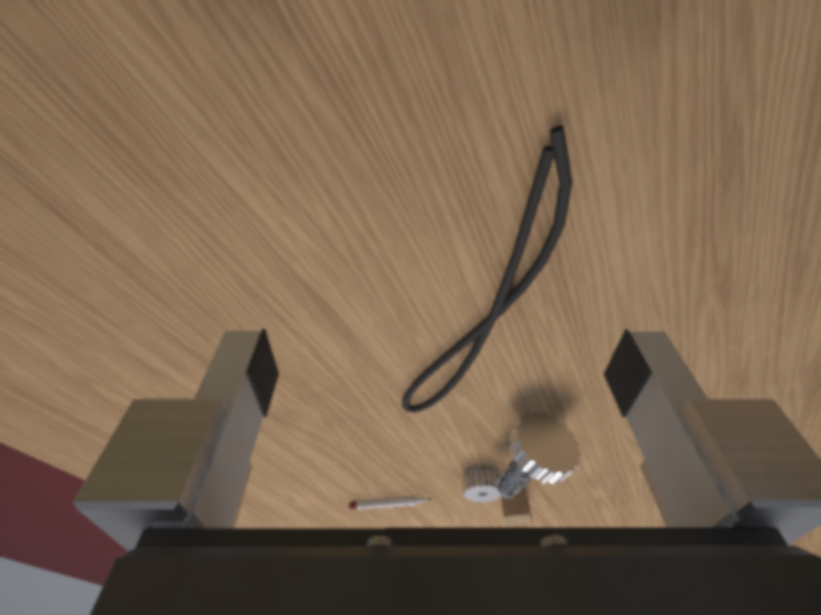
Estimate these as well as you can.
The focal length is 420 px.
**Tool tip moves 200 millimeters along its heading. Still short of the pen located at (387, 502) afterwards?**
no

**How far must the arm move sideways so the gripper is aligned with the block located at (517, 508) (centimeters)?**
For the block located at (517, 508): 8.9 centimeters right.

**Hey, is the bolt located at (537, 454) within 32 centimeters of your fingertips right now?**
yes

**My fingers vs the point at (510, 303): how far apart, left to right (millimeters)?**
Close to 45 millimeters right.

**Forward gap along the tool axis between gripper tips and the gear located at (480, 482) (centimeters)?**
7.9 centimeters in the pointing direction.

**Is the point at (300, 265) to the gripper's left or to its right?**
From what I can see, left.

